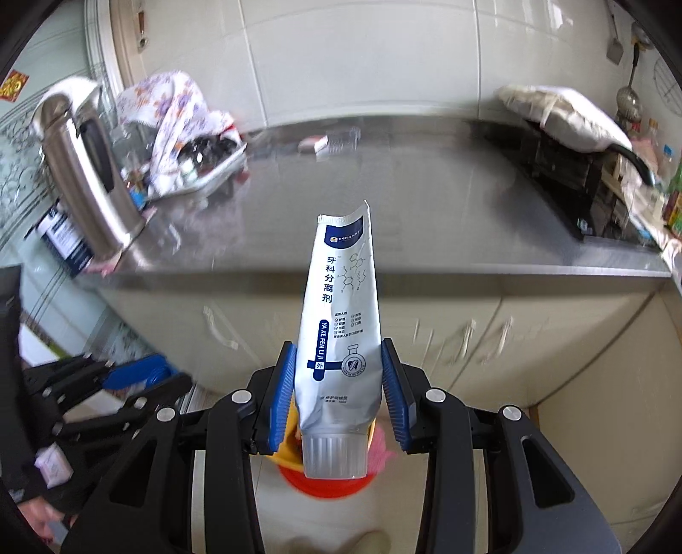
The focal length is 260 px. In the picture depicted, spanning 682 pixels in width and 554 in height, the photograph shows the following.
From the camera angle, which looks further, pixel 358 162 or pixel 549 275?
pixel 358 162

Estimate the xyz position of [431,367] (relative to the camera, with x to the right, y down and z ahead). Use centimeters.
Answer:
(16.8, 16.1, 44.7)

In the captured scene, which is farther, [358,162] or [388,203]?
[358,162]

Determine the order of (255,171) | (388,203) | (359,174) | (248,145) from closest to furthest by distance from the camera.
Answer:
(388,203) → (359,174) → (255,171) → (248,145)

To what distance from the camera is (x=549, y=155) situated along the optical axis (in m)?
0.376

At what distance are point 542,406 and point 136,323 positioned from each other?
1276mm

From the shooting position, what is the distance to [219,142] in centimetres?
56.1

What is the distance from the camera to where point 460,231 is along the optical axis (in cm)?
28.1

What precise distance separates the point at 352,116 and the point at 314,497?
965mm

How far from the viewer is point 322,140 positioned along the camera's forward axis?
53.0cm

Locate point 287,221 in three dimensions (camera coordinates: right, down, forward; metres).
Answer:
(-0.068, -0.078, 0.336)

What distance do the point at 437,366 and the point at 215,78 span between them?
0.890 meters

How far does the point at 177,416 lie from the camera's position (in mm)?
61

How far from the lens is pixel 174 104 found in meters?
0.433

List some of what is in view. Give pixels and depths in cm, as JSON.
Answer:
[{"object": "brushed steel countertop", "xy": [384, 204], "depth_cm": 33.8}, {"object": "glossy plastic tube", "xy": [341, 324], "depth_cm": 12.5}]

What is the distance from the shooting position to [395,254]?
266 millimetres

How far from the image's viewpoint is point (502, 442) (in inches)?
2.08

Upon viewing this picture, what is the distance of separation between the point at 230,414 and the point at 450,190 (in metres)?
0.385
